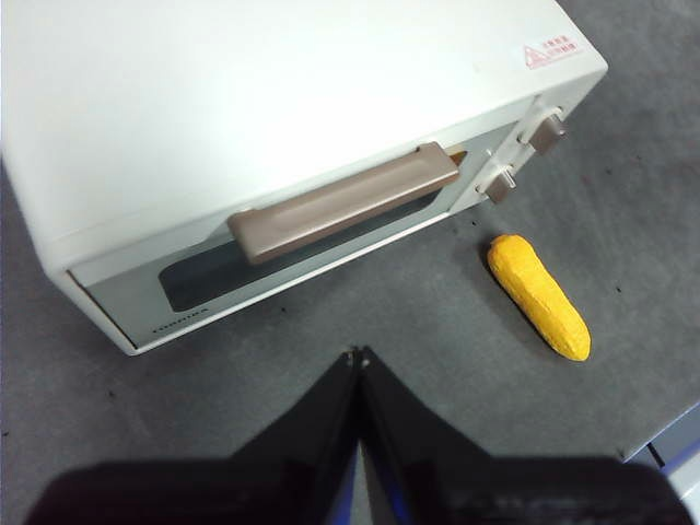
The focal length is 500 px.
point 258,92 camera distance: 27.1cm
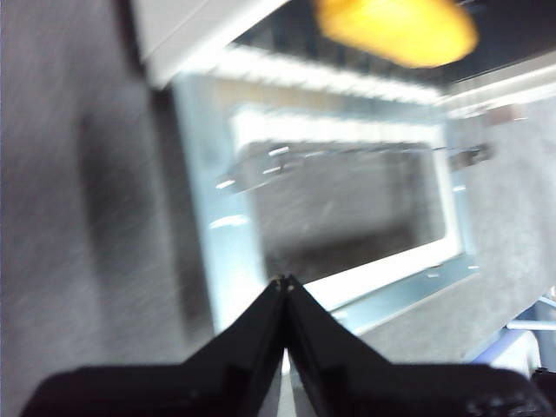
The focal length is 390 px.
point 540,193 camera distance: 68.0cm
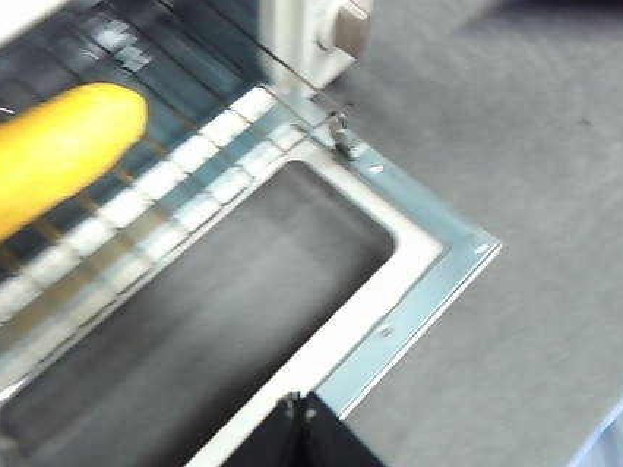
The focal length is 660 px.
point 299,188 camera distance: 44.8cm
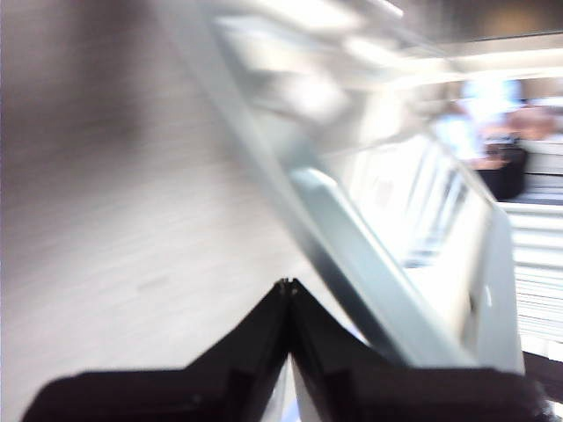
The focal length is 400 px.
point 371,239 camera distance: 21.6cm
